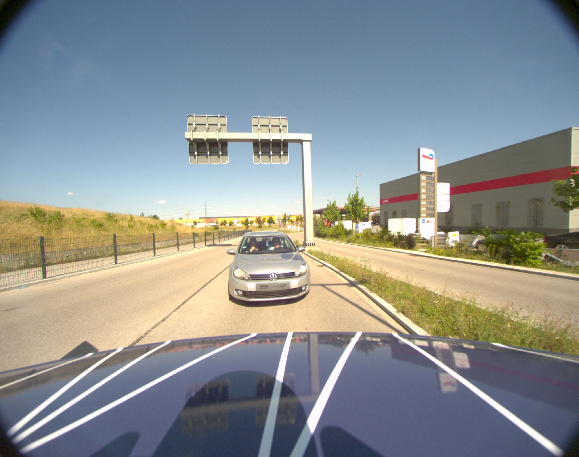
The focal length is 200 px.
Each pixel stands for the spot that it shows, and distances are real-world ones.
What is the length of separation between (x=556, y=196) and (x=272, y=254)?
434 inches

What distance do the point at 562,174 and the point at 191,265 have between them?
28822mm

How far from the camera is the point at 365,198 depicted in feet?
66.7

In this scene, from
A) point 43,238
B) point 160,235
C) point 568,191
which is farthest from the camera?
point 160,235

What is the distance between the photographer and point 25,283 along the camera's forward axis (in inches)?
273

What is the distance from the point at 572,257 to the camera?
9685mm

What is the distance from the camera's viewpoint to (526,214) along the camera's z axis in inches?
752

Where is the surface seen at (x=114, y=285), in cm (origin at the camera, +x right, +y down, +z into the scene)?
(-545, 169, 628)

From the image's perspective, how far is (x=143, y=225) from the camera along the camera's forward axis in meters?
30.1

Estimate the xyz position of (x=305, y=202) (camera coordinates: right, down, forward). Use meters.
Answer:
(0.95, -1.76, 12.90)

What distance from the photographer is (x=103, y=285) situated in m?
6.31

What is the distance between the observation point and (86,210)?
28.3 meters

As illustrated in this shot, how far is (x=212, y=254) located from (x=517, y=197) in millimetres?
28319

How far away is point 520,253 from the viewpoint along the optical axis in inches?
321

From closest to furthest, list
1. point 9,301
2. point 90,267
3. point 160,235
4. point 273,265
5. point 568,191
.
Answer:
point 273,265 → point 9,301 → point 568,191 → point 90,267 → point 160,235

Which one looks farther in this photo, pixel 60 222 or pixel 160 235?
pixel 160 235

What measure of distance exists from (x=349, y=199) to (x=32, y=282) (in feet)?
71.6

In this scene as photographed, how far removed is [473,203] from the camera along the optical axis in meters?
23.7

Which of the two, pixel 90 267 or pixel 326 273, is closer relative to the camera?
pixel 326 273

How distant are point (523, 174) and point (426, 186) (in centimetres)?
1572

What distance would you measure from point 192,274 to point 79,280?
12.3ft

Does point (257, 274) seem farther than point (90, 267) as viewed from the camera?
No

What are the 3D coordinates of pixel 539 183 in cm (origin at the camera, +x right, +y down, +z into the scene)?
(2223, -418, 1816)
